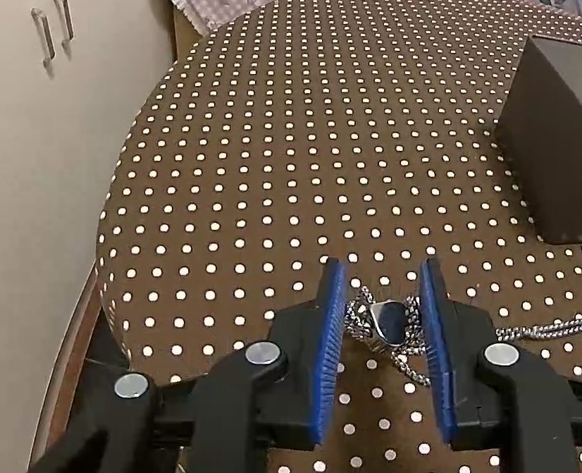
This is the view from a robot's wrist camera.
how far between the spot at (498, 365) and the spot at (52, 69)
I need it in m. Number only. 0.799
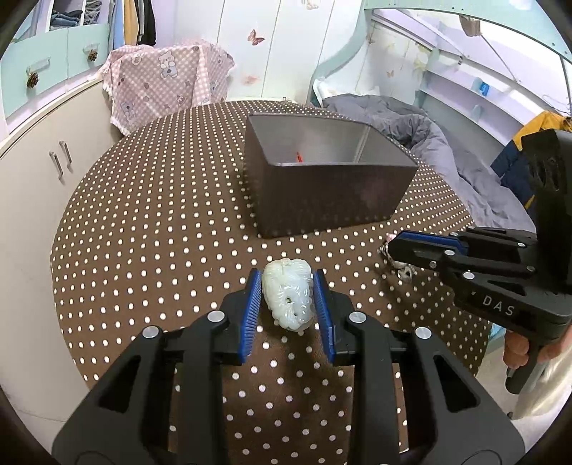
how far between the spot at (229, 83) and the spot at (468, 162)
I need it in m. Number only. 1.702
